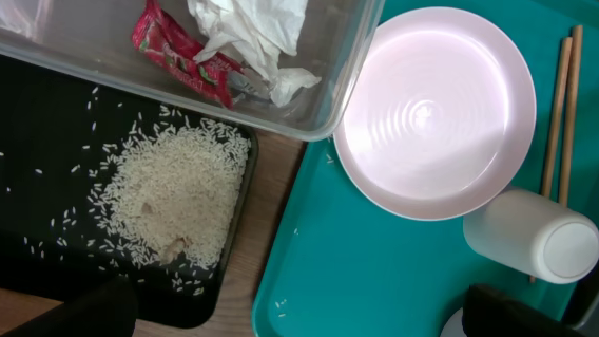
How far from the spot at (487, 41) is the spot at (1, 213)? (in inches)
18.3 inches.
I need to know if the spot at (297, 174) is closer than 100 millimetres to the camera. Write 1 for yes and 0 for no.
0
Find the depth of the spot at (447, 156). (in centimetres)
32.4 centimetres.
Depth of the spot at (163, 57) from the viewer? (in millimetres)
247 millimetres.
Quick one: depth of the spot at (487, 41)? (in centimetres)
30.9 centimetres.
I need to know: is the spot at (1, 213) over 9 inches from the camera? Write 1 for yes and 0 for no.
1
